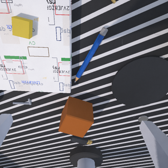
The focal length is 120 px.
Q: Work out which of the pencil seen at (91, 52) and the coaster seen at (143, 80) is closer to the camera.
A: pencil
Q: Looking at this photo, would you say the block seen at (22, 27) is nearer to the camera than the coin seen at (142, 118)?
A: yep
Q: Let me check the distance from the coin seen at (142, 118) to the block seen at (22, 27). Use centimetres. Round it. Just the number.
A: 26
